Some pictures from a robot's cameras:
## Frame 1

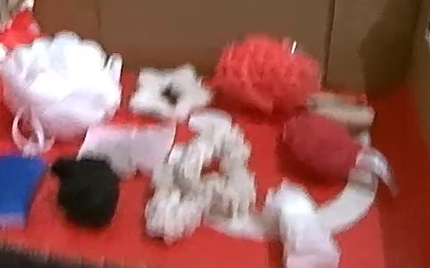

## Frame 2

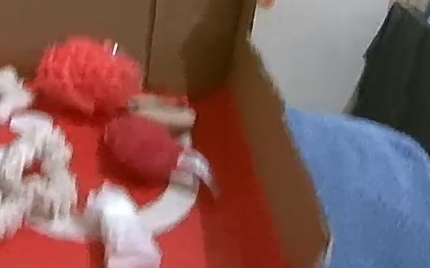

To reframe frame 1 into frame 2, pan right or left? Right.
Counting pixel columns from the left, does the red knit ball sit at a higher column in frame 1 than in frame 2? Yes.
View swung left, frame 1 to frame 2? No.
